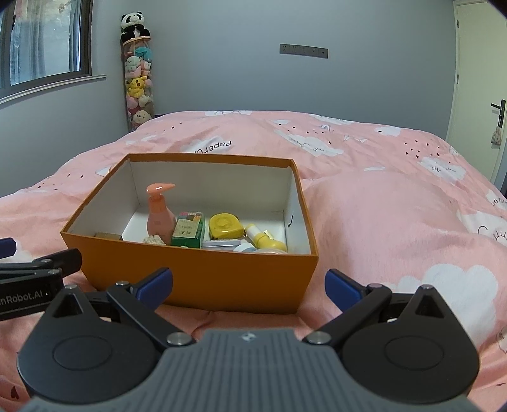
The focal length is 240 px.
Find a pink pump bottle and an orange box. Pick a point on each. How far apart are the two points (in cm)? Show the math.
Pink pump bottle: at (159, 216), depth ≈ 33.8 cm
Orange box: at (196, 279), depth ≈ 24.3 cm
Gap across the image ≈ 10.2 cm
Depth gap = 33.8 - 24.3 = 9.5 cm
Distance = √(gap across the image² + depth gap²) = √(10.2² + 9.5²) = 13.9 cm
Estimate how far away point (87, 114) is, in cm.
138.0
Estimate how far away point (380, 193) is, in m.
0.30
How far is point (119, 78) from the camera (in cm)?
162.7
